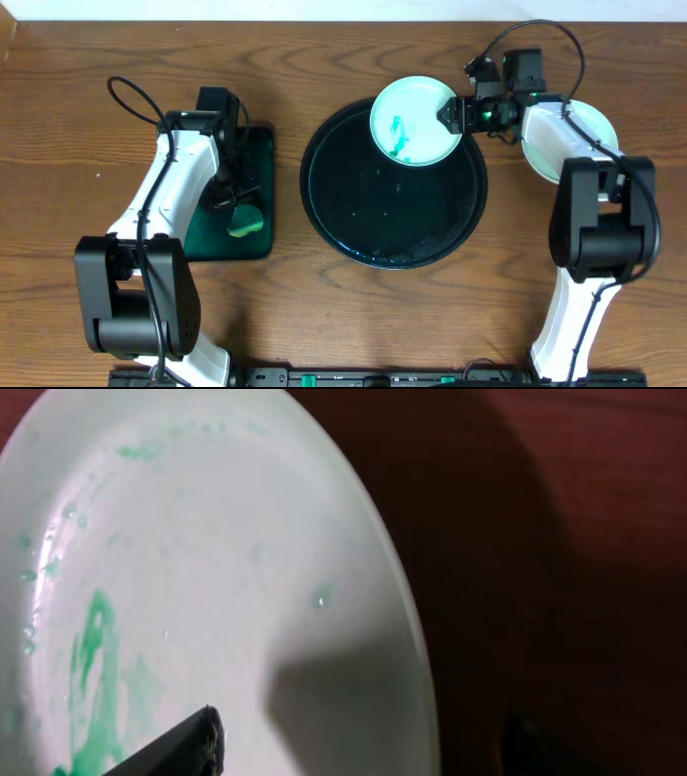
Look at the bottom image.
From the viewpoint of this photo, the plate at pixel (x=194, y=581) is 148mm away.
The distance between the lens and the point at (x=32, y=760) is 169mm.
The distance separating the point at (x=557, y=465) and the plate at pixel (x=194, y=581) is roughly 121mm.
